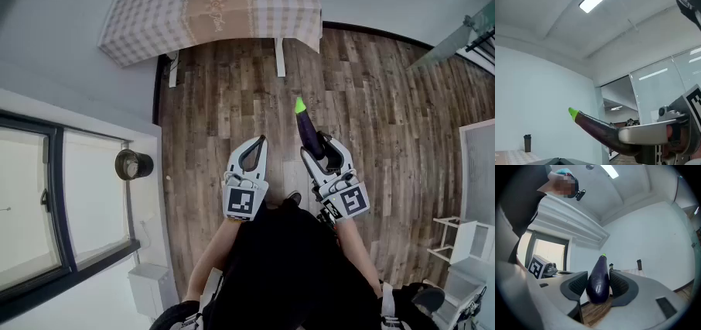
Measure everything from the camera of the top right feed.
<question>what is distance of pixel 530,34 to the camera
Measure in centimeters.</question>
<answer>193.0 cm.</answer>
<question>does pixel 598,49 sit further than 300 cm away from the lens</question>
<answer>Yes.</answer>
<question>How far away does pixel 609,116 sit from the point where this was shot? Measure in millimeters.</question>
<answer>3108 mm.</answer>
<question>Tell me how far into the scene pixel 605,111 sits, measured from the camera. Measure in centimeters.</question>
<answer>302.5 cm.</answer>
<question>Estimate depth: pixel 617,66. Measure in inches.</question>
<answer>128.3 in.</answer>
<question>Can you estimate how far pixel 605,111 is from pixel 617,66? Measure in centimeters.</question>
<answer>152.0 cm.</answer>
